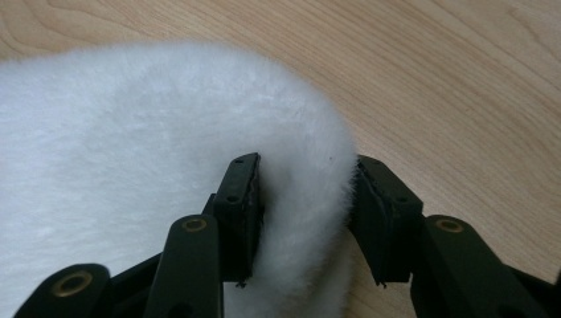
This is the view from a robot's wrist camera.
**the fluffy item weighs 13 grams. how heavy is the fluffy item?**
the fluffy item weighs 13 grams.

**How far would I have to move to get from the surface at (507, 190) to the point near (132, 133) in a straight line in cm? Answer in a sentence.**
The distance from the surface at (507, 190) to the point near (132, 133) is 14.6 centimeters.

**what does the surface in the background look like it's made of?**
wood or wood-look laminate

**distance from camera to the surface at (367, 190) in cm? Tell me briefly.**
The surface at (367, 190) is at a depth of 8.3 centimeters.

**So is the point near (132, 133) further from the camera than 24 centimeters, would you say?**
nope

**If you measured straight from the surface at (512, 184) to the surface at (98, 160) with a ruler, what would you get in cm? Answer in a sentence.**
Going straight from the surface at (512, 184) to the surface at (98, 160) covers 16.0 centimeters.

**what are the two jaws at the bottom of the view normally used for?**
gripping and holding things

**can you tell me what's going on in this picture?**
a black two-fingered gripper is closing around the edge of a fluffy white item lying on a light wood-grain surface.

